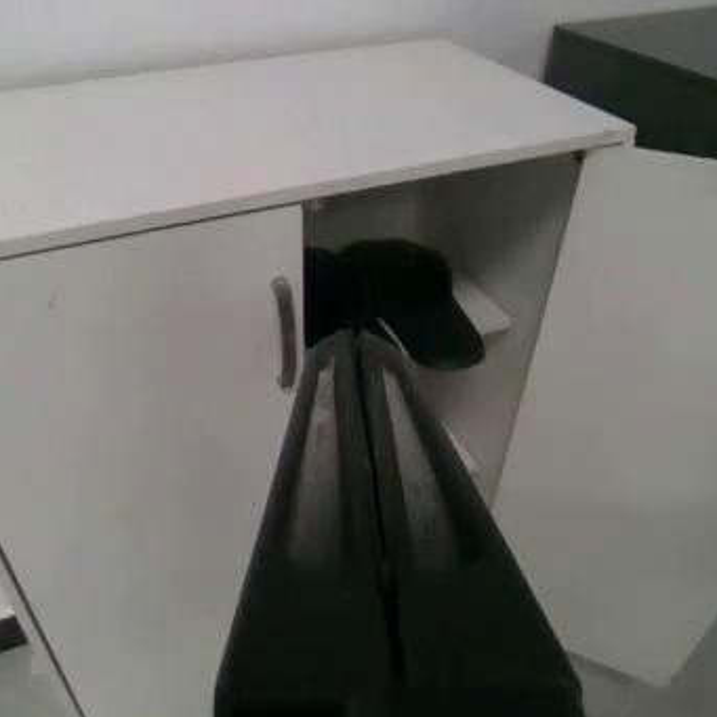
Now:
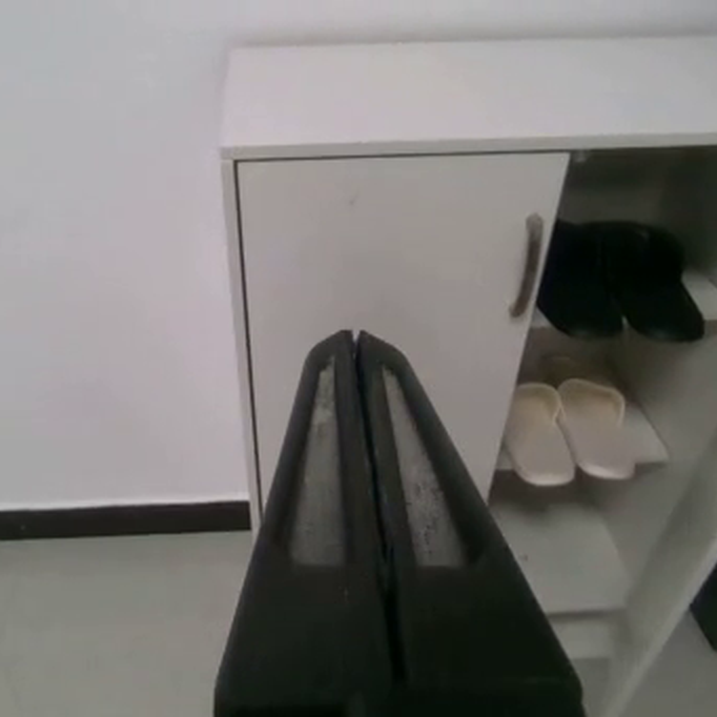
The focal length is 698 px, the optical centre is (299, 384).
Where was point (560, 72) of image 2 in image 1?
[280, 103]
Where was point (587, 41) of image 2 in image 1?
[309, 60]
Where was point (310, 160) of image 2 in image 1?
out of view
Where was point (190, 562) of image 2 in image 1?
[8, 688]
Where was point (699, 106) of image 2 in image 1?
[427, 129]
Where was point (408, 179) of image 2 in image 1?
[115, 265]
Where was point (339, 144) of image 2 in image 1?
[11, 239]
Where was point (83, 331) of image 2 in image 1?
out of view
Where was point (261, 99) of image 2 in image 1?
out of view
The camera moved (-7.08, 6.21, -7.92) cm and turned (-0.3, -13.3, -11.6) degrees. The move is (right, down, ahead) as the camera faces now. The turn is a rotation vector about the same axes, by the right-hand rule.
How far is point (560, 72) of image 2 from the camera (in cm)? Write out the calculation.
In image 1: (280, 103)
Lens distortion: small
With the camera's turn undone = (280, 103) rotated by (0.3, 13.3, 11.6) degrees = (503, 109)
Shift in x = 503 - 560 = -57 px
Pixels from centre = 503 - 299 = 204 px
Depth = (focal length · move right - pixels from centre · move ahead) / shift = (698 · (-7.08) - 204 · (-7.92)) / (-57) = (-4941.84 - (-1615.68)) / (-57) = -3326.16 / (-57) = 58.4 cm
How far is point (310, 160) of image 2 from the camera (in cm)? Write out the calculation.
In image 1: out of view, so can't triangulate
Estimated depth ≈ 46.5 cm
